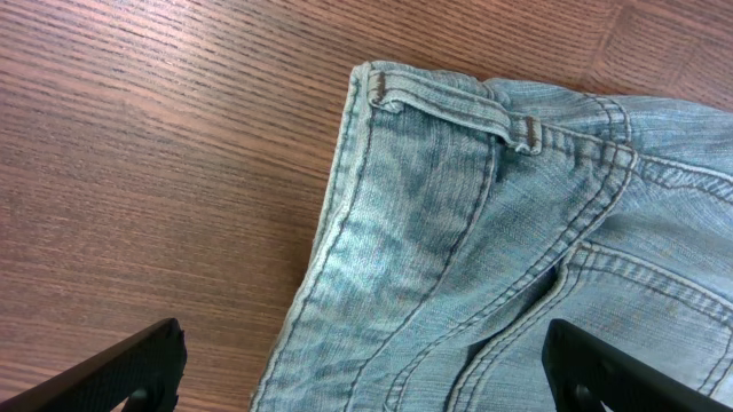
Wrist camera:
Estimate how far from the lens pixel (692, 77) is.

151 mm

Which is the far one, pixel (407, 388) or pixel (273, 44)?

pixel (407, 388)

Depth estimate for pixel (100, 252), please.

152 mm

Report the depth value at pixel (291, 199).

152 mm

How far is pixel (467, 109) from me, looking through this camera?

121 mm

